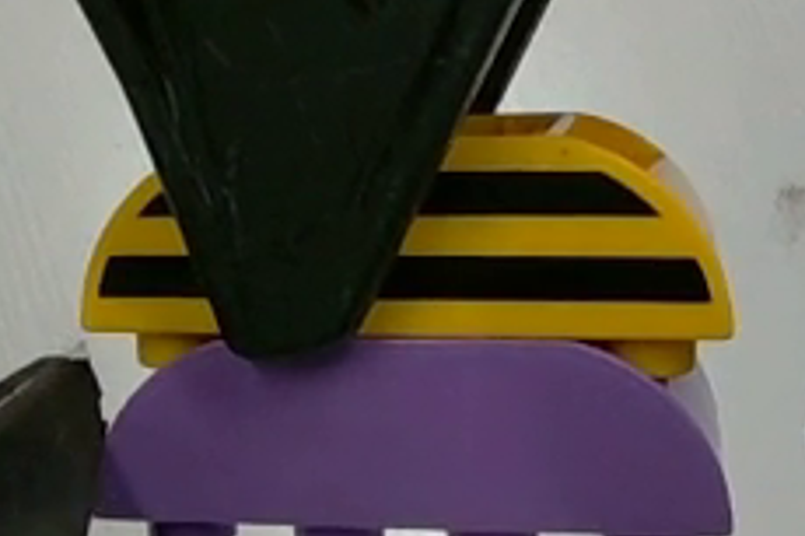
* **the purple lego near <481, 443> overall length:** 5.8 cm
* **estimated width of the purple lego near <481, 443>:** 1.8 cm
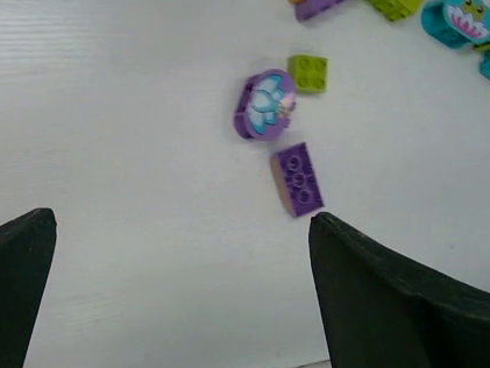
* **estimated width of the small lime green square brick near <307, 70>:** 3.3 cm
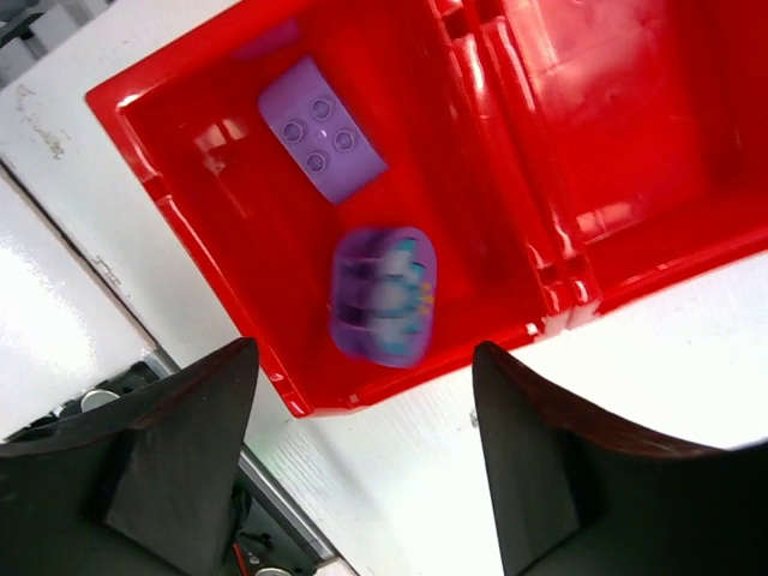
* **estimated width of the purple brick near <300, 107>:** 3.1 cm
